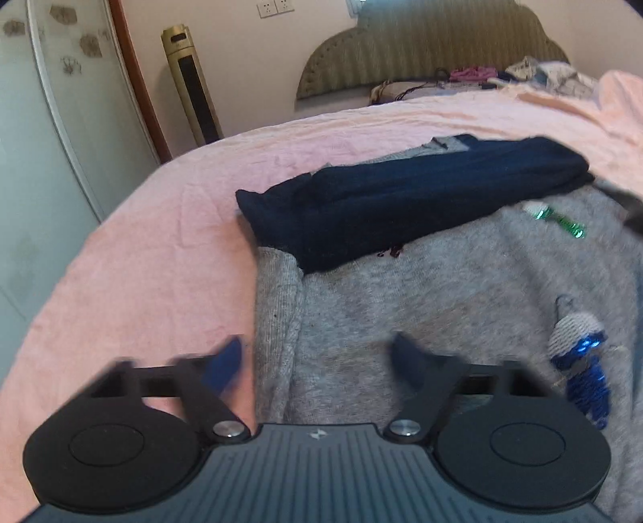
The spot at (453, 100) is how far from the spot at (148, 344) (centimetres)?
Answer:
approximately 78.0 cm
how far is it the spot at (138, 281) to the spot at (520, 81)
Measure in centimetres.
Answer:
approximately 186.5 cm
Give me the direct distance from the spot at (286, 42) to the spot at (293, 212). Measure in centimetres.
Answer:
approximately 141.8 cm
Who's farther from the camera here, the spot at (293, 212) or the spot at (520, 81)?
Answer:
the spot at (520, 81)
